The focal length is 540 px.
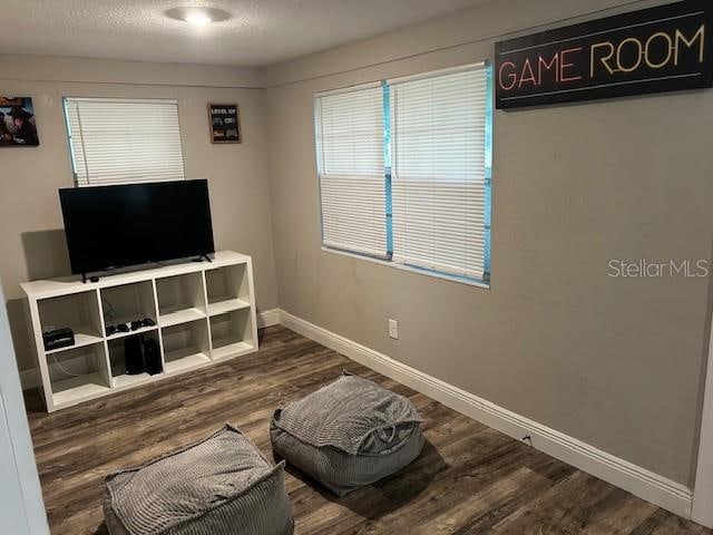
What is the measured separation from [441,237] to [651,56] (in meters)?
1.42

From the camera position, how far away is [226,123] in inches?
171

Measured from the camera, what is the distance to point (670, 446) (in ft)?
7.50

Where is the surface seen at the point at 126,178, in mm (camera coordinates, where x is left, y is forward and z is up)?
(1710, 4000, 658)

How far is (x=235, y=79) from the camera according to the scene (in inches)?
170

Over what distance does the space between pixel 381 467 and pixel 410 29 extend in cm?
238

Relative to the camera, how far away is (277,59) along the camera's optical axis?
410 cm

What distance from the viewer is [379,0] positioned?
253cm

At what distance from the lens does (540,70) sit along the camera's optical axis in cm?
245

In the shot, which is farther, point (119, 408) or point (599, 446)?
point (119, 408)

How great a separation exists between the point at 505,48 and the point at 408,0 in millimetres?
515

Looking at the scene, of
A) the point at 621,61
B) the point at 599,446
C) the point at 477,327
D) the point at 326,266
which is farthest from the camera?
the point at 326,266

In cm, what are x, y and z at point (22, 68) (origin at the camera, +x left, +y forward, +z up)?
(216, 348, 129)

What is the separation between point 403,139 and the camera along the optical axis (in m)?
3.30

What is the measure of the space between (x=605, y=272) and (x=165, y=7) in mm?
2353

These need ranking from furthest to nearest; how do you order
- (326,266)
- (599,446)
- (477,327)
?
(326,266), (477,327), (599,446)

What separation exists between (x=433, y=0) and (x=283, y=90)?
77.5 inches

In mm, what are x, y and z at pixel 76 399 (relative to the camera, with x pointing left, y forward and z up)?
(1833, 3520, -864)

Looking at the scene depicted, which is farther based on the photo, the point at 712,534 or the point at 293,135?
the point at 293,135

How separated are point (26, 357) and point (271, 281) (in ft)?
6.48

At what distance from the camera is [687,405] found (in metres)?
2.21

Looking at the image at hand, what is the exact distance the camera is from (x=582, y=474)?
2588mm

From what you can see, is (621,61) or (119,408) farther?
(119,408)
